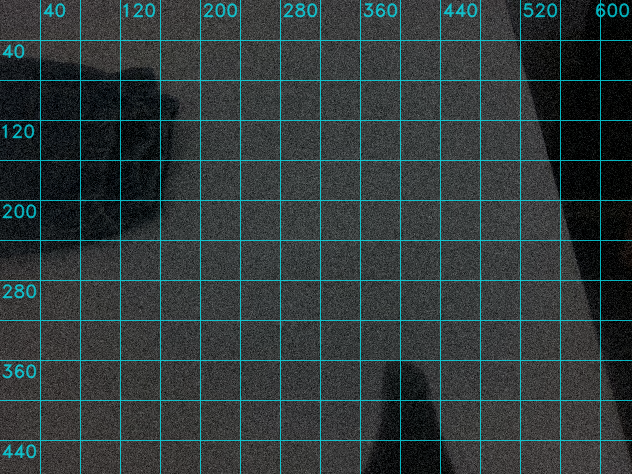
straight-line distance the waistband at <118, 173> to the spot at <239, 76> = 18.7 cm
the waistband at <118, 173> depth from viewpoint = 46.1 cm
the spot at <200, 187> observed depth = 51.6 cm
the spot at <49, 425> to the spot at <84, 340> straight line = 6.3 cm
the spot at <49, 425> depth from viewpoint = 41.1 cm
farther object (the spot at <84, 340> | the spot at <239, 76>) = The spot at <239, 76>
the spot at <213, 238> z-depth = 48.7 cm
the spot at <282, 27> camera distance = 63.8 cm
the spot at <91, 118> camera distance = 48.2 cm
